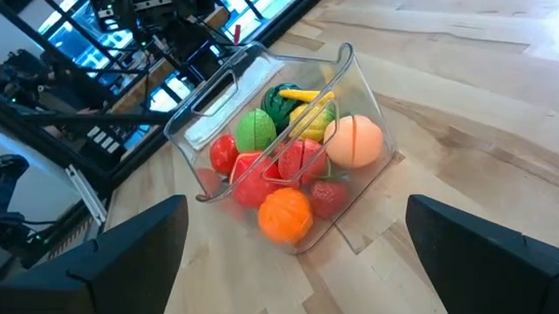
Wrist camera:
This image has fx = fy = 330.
Real-world size check: is the red strawberry located at column 330, row 192 or the produce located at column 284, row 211 larger? Format: JSON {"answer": "produce"}
Looking from the produce in the image, is the lime-green fruit located at column 254, row 134 up or down? Format: JSON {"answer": "up"}
The lime-green fruit located at column 254, row 134 is the goal: which vertical direction on screen gets the red strawberry located at column 330, row 192 there? Format: JSON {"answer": "up"}
